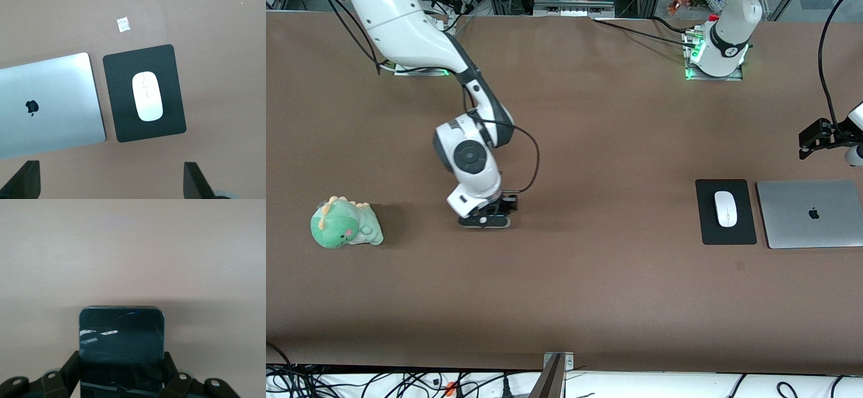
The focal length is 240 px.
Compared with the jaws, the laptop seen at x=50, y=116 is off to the left.
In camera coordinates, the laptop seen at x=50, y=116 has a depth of 0.56 m.
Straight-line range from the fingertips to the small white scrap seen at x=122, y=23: 0.42 m.
